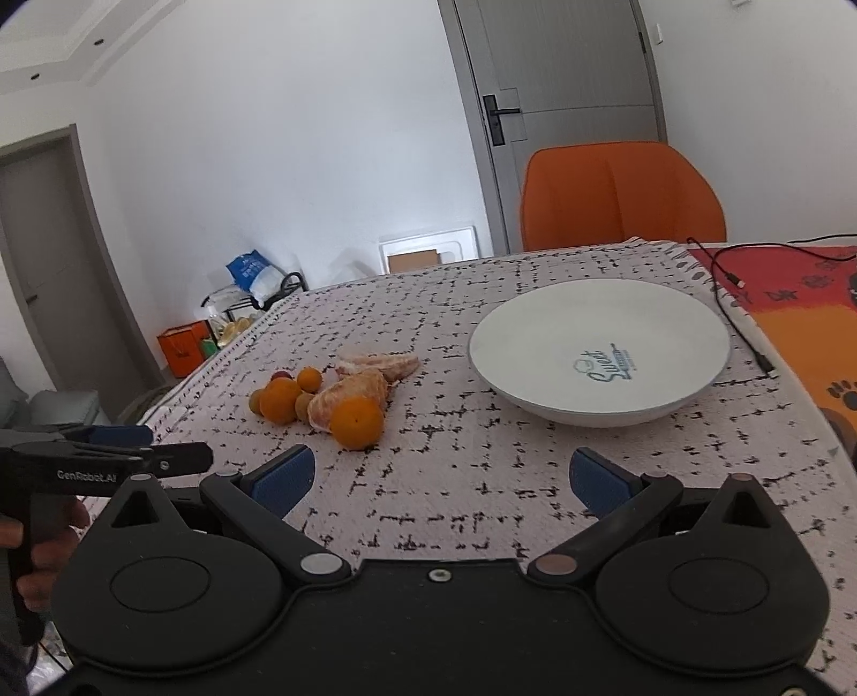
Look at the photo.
Question: Stitching this image onto the right end of a panorama, would the white plate seen at (596, 354) sit nearer the stitch line than the far edge?
Answer: no

Question: To move the white plate seen at (596, 354) farther from the middle of the picture, which way would it have to go, right or left?
Answer: right

